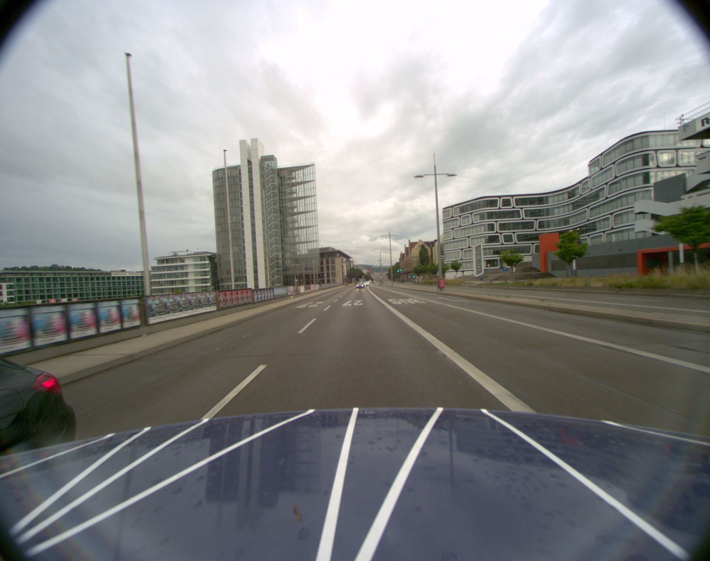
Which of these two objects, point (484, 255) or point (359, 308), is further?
point (484, 255)

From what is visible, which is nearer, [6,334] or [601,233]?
[6,334]

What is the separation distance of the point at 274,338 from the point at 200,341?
2.22 meters

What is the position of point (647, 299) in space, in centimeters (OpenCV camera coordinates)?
(1668, 91, 1429)

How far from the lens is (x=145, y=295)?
8159 mm

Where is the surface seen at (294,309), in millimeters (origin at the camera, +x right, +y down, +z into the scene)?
(-4001, 1683, 16146)

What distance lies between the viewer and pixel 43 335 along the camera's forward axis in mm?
5095

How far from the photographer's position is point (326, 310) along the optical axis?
47.7 feet

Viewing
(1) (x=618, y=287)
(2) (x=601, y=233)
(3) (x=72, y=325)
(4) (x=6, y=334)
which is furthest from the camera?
(2) (x=601, y=233)

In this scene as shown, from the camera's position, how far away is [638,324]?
7280 millimetres

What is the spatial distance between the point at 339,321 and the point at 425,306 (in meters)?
5.76

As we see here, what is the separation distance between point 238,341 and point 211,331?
1909 millimetres

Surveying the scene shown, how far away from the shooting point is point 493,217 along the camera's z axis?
2891 inches

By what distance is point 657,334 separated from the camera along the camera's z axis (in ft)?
20.3

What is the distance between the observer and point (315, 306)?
17784 mm

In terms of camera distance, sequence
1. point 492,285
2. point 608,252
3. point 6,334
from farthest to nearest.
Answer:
point 608,252 → point 492,285 → point 6,334

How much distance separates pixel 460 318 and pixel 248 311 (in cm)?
1111

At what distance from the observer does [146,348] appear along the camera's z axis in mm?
6444

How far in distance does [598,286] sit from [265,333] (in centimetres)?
2648

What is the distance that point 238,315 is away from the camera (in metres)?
12.5

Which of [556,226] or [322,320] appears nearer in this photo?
[322,320]

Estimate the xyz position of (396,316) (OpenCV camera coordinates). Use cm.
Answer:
(170, 142, 1067)

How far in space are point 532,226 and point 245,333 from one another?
87.5m
